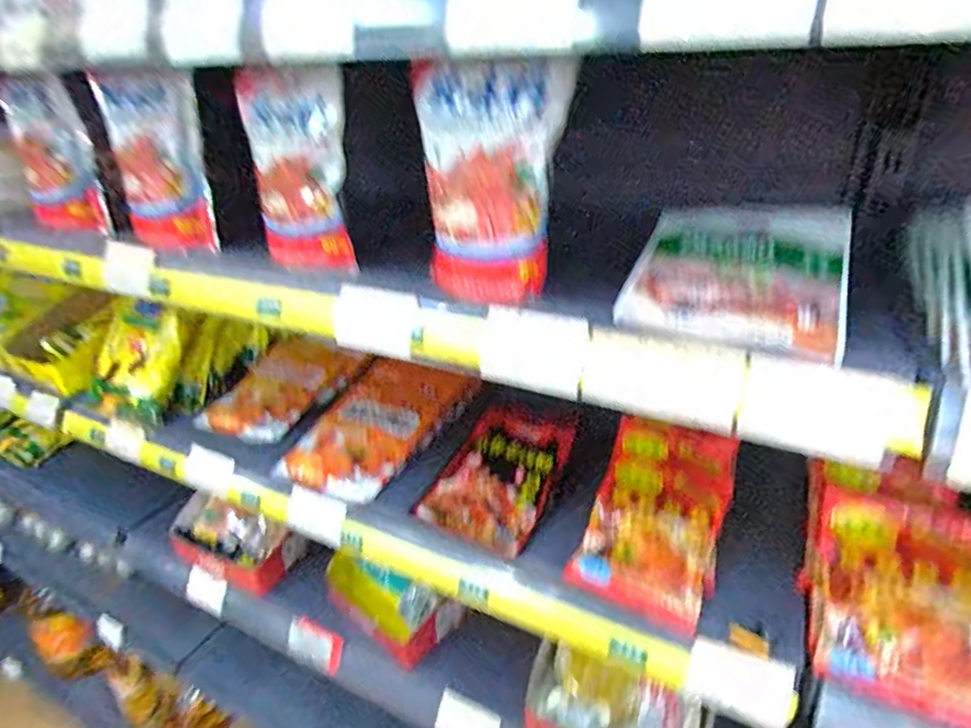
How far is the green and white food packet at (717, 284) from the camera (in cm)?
37.4
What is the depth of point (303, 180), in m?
0.435
